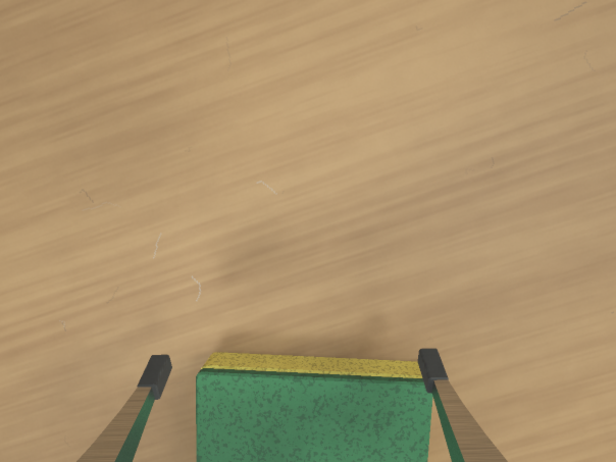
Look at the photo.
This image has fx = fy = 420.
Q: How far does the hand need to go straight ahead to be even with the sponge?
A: 0.7 cm.
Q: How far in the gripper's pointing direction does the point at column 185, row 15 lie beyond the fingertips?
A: 10.0 cm.
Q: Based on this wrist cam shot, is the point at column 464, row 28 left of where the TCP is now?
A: No.
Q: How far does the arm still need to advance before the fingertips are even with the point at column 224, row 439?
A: 0.6 cm.
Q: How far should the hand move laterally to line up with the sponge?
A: Right: 0.6 cm.
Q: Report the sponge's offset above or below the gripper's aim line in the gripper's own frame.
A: Down: 4.9 cm.
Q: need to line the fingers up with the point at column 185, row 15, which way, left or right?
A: Left.
